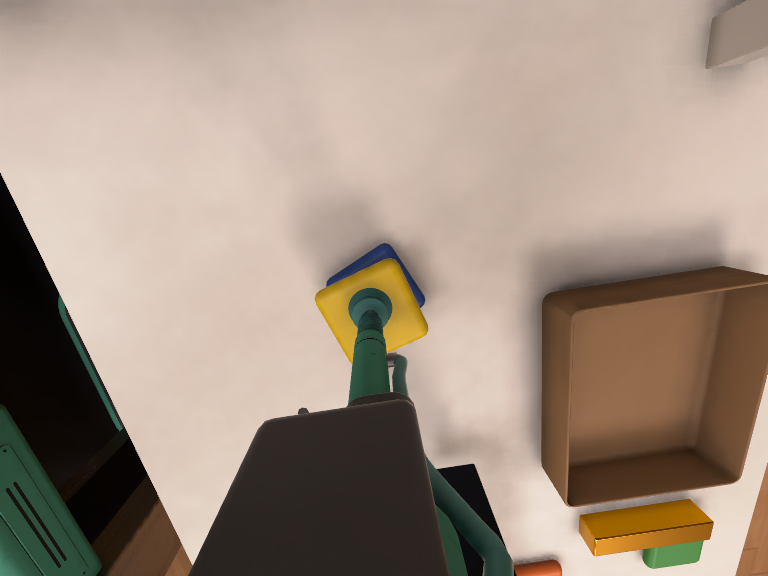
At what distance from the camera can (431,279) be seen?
291mm

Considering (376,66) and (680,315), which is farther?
(680,315)

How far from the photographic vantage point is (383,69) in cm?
23.9

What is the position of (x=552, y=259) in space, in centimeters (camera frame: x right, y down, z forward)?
(15.7, -2.7, 29.0)

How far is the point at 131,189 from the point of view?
0.258m

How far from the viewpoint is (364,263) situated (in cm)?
26.8

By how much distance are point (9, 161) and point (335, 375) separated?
322 millimetres

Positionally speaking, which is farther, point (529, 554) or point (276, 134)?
point (529, 554)

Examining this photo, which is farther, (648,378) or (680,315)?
(648,378)

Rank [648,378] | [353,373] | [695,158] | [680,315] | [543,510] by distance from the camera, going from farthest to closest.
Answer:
[543,510]
[648,378]
[680,315]
[695,158]
[353,373]

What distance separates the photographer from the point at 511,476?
367 mm

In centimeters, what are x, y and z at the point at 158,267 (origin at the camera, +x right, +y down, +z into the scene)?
(-20.2, -1.8, 27.8)

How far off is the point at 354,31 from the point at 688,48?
0.855 feet

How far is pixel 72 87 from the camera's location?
23.5 centimetres

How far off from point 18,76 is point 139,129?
0.087 metres

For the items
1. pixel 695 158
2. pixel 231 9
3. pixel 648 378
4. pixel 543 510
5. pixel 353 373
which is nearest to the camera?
pixel 353 373

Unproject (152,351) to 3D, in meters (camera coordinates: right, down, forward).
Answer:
(-0.225, 0.062, 0.301)

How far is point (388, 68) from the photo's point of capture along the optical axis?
9.42 inches

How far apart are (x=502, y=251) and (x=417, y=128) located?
130mm

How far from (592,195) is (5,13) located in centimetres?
46.9

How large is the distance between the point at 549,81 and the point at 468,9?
0.270ft

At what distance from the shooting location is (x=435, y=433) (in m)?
0.344

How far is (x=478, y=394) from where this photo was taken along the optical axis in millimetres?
331
